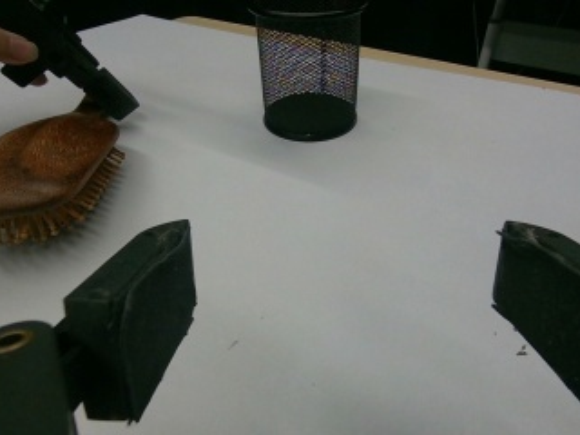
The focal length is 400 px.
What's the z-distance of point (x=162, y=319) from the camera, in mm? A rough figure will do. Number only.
78
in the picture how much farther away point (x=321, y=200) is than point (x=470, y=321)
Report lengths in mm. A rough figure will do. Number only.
77
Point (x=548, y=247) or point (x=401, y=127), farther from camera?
point (x=401, y=127)
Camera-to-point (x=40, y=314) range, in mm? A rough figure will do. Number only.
204
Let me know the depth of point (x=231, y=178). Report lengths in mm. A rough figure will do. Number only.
289
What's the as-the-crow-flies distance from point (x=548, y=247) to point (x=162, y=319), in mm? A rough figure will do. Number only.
80
